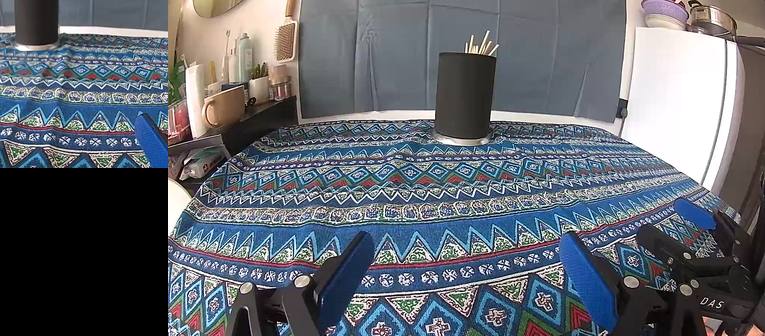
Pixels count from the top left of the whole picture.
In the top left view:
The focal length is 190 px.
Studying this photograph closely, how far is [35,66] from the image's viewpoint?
1.075 ft

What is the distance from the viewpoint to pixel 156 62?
0.374 m

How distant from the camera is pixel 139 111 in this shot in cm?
22.0

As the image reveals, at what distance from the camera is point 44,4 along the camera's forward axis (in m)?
0.379

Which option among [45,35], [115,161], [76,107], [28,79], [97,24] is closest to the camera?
[115,161]

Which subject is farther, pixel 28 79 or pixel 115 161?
pixel 28 79

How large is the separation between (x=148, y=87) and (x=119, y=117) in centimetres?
8.9

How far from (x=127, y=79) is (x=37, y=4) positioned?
247mm

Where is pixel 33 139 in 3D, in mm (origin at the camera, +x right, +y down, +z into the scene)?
(-46, 53, 168)

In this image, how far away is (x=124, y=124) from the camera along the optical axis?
7.75 inches

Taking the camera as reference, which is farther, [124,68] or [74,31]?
[74,31]

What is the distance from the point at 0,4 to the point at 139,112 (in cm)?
64.2

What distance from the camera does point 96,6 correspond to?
62.6 cm

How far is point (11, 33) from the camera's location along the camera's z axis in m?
0.542

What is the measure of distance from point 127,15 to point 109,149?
581 millimetres

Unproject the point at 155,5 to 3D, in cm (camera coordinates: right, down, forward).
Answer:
(27.3, -28.0, 62.1)

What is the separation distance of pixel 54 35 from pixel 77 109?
26.6 cm

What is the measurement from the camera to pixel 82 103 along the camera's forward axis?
0.231m

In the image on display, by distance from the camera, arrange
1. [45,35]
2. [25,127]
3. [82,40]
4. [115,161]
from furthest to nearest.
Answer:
1. [82,40]
2. [45,35]
3. [25,127]
4. [115,161]

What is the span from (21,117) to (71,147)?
67 mm

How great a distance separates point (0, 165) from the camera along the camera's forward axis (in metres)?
0.134

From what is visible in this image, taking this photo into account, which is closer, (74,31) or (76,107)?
(76,107)

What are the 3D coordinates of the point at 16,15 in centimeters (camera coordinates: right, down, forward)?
(-15.5, -15.7, 39.7)
